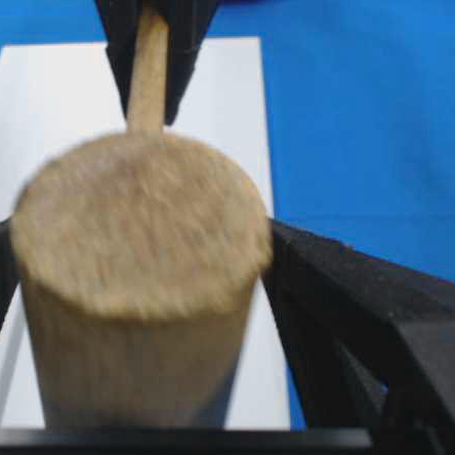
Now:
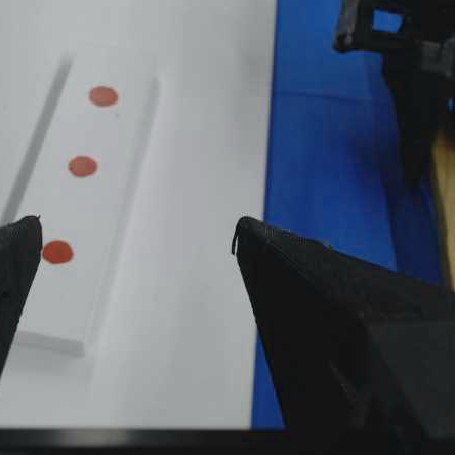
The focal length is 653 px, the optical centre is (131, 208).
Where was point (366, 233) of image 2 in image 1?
hidden
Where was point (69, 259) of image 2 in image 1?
out of view
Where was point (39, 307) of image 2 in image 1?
out of view
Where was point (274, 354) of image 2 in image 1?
on the gripper
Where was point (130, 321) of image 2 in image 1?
out of view
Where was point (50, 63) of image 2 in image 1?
hidden
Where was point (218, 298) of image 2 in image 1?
out of view
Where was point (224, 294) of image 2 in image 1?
out of view
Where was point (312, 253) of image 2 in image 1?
on the gripper
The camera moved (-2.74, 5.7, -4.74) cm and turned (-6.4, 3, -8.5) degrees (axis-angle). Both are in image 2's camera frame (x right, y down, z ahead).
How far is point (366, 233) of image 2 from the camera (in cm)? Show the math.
Same point in image 1: hidden, so can't triangulate
Depth by eye ≈ 39.0 cm
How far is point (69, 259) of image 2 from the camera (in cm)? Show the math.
Same point in image 1: out of view, so can't triangulate
Depth by eye ≈ 34.6 cm
